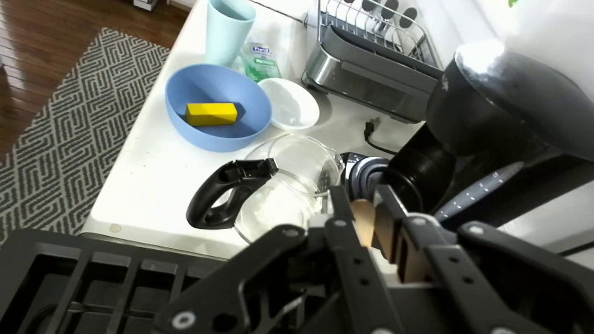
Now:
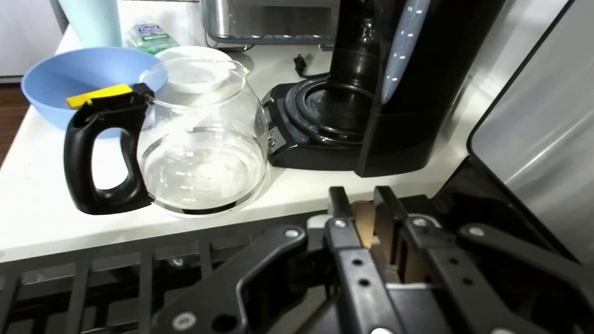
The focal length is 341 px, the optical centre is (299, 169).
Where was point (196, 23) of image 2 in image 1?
[295, 51]
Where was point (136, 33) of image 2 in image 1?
[249, 49]
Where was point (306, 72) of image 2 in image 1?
[371, 137]
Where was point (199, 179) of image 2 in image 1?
[267, 216]
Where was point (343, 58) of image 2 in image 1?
[409, 156]
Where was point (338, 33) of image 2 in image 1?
[415, 137]
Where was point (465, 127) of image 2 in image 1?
hidden
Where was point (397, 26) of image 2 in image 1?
[466, 188]
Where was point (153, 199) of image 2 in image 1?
[234, 225]
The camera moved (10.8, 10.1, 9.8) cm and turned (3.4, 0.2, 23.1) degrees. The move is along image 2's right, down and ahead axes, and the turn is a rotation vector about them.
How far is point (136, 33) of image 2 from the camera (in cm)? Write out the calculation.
In image 1: (249, 49)
Lens distortion: small
Corrected for the turn = (249, 49) rotated by (-3.4, -0.2, -23.1) degrees = (210, 99)
Disparity in x = 210 - 136 = 74 px
Pixels from centre = 210 - 299 = -89 px
Depth = (focal length * move right - pixels from centre * move ahead) / disparity = (341 * 10.8 - (-89) * 9.8) / 74 = (3682.8 - (-872.2)) / 74 = 4555 / 74 = 61.6 cm
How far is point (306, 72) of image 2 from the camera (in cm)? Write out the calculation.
In image 1: (371, 137)
Lens distortion: small
Corrected for the turn = (371, 137) rotated by (-3.4, -0.2, -23.1) degrees = (355, 132)
Disparity in y = 132 - 72 = 60 px
Pixels from centre = 132 - 169 = -37 px
Depth = (focal length * move down - pixels from centre * move ahead) / disparity = (341 * 10.1 - (-37) * 9.8) / 60 = (3444.1 - (-362.6)) / 60 = 3806.7 / 60 = 63.4 cm
